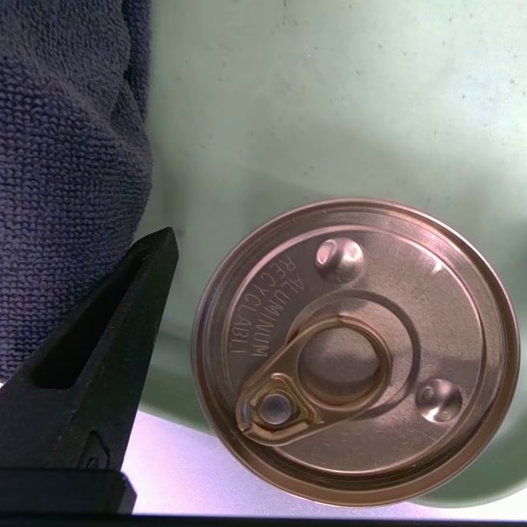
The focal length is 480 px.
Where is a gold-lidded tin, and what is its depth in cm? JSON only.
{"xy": [356, 345], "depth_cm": 10.4}
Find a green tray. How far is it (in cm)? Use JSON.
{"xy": [525, 116], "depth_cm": 12.5}
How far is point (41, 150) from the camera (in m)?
0.083
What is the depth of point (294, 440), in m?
0.107
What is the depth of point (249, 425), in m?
0.104
